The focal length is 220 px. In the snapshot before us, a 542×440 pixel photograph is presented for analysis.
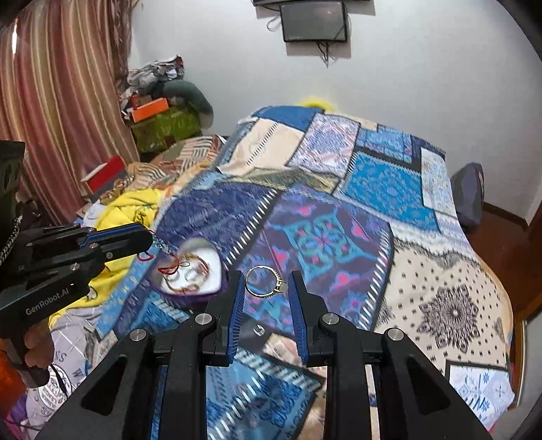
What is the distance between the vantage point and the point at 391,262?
0.263m

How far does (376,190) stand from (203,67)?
5.351 ft

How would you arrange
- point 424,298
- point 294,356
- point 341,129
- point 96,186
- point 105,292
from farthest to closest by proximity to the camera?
point 96,186 → point 341,129 → point 105,292 → point 424,298 → point 294,356

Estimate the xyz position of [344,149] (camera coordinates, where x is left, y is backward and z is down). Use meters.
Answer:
(-0.225, -0.614, -0.215)

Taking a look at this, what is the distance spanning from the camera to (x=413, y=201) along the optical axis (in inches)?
18.58

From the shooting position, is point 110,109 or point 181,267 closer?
point 181,267

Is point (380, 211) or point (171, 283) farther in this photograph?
point (380, 211)

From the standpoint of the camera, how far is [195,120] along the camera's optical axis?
64.09 inches

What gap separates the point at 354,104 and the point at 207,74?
1139mm

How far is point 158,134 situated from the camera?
1.383 m

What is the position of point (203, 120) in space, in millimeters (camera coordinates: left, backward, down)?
(586, -1708, -886)

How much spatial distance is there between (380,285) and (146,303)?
317 millimetres

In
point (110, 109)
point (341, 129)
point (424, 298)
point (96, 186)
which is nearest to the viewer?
point (424, 298)

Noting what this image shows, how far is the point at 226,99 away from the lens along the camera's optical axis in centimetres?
150.0

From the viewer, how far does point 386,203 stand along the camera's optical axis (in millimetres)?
457

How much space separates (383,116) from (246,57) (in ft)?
3.356

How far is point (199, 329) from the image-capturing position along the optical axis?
69mm

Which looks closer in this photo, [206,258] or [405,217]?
[206,258]

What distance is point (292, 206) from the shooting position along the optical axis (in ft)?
1.141

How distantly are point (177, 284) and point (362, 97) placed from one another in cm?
142.9

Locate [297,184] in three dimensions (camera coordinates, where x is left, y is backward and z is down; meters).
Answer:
(-0.051, -0.417, -0.070)

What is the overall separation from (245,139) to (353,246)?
0.499 meters

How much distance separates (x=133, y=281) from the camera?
0.949ft
